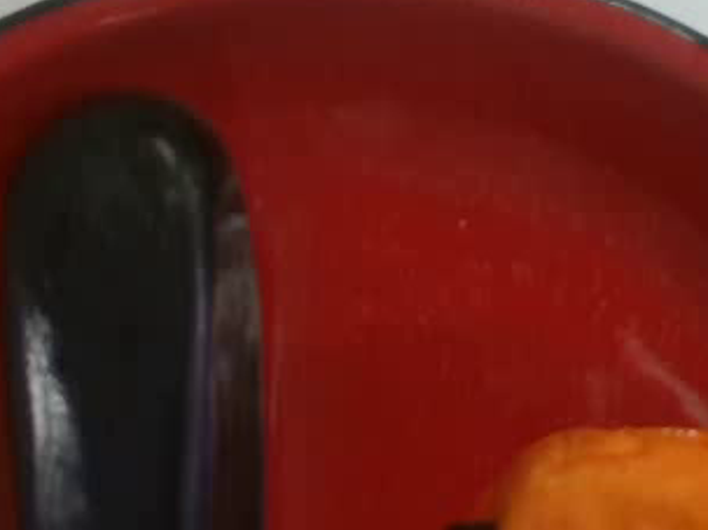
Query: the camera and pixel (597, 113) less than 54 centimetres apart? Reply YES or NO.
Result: YES
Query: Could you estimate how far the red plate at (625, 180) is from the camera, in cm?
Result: 25.4
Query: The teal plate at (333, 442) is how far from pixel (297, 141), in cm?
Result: Not in the image
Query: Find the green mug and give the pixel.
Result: Not in this picture
